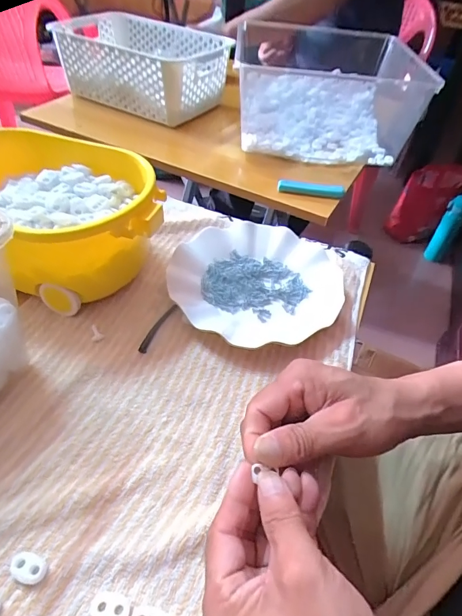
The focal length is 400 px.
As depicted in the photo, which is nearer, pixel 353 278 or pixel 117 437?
pixel 117 437

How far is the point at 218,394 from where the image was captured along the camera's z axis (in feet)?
1.132

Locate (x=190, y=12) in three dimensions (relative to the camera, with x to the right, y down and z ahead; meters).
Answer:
(-0.161, -1.189, 1.613)

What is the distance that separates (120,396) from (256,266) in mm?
212

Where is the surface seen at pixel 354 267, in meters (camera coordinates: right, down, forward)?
(0.149, -0.048, 0.478)

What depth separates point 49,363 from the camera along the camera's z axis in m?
0.349

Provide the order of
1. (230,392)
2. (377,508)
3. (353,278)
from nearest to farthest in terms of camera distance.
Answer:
(230,392) < (377,508) < (353,278)

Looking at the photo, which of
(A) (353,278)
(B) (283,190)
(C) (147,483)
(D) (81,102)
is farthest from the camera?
(D) (81,102)

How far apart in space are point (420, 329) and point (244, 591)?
1.364 m

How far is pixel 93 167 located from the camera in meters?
0.443

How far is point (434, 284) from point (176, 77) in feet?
3.642

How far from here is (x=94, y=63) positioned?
0.704 meters

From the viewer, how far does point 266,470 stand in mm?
246

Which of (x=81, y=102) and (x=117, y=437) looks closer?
(x=117, y=437)

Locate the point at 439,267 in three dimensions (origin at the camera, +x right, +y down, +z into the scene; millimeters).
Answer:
(717, -140, 1365)

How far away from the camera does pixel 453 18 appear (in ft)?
4.420

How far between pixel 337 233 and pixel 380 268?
7.87 inches

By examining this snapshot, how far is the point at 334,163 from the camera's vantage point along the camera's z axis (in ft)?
2.218

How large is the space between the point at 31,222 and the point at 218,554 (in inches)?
12.91

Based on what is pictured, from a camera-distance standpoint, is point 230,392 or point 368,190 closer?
point 230,392

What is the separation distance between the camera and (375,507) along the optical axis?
38.7 cm

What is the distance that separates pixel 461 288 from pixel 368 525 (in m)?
1.206

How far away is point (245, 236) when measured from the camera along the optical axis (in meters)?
0.482
